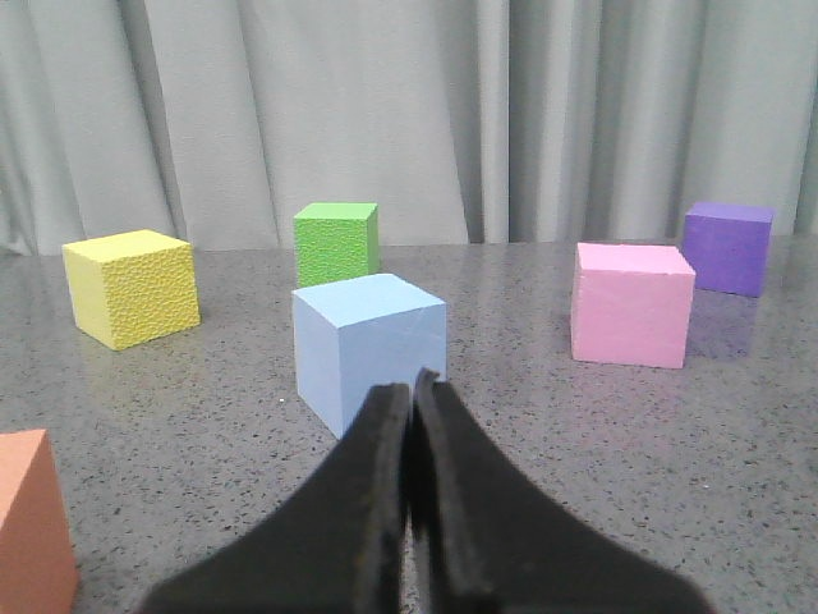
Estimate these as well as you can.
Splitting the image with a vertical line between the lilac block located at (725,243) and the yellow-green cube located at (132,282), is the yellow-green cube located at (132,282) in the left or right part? left
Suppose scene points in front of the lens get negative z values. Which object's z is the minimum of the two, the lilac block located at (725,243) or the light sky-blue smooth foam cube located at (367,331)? the lilac block
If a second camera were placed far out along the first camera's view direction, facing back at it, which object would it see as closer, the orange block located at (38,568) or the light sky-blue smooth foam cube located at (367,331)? the light sky-blue smooth foam cube
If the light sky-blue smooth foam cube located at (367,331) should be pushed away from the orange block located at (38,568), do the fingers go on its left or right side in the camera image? left
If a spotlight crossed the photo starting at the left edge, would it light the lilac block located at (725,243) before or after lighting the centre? after
